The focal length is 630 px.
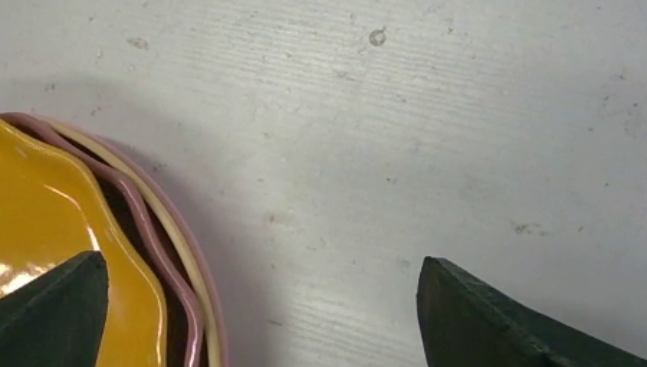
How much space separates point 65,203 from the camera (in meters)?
0.215

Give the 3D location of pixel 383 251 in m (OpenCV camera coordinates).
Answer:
(0.022, 0.026, 0.244)

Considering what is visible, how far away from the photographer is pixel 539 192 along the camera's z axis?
23.1 cm

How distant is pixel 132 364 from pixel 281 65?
5.01 inches

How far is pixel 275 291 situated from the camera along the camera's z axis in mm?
253

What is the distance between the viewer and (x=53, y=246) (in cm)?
21.8

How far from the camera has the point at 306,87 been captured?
0.249 meters

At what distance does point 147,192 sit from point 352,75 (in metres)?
0.091

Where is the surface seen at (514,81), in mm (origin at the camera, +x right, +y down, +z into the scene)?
(69, -37, 233)

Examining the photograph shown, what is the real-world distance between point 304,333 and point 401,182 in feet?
0.235

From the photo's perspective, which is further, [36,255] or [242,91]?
[242,91]

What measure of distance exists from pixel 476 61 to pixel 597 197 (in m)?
0.065

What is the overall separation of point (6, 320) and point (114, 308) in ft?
0.399

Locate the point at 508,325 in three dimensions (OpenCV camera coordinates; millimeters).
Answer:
(29, 22, 100)

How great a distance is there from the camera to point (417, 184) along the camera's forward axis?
0.240 metres

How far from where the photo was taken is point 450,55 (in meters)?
0.237

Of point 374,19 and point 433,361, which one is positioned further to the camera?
point 374,19

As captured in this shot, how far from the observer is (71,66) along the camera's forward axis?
0.273 m

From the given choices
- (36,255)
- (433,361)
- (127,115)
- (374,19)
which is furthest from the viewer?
(127,115)

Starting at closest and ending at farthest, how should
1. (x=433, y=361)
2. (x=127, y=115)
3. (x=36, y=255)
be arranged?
(x=433, y=361), (x=36, y=255), (x=127, y=115)

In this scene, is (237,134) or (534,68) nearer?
(534,68)

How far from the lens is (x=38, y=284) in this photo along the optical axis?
0.116 meters

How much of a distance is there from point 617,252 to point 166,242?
0.158 m
